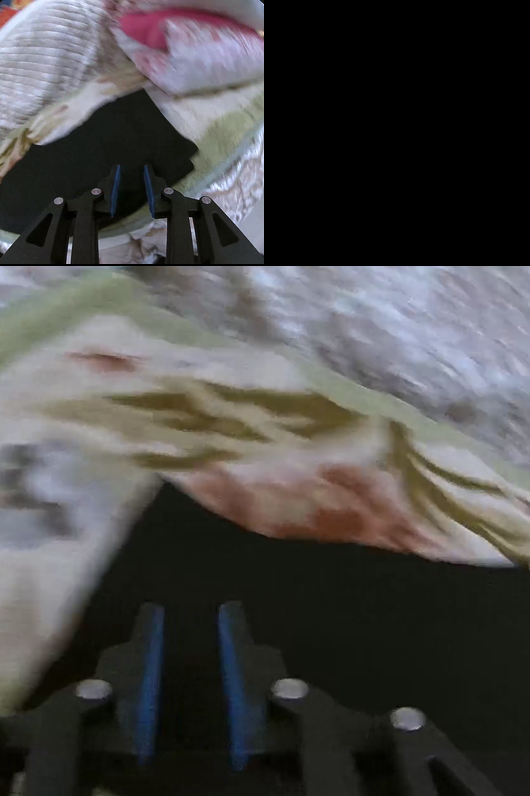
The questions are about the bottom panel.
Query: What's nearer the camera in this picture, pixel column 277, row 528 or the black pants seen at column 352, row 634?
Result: the black pants seen at column 352, row 634
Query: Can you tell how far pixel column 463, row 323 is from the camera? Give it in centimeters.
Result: 42.1 centimeters
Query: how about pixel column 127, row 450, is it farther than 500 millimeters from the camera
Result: no
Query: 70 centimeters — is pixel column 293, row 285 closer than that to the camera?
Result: yes
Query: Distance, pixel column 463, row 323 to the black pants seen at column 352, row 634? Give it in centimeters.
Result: 45.1 centimeters
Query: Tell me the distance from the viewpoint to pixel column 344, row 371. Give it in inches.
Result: 18.4 inches
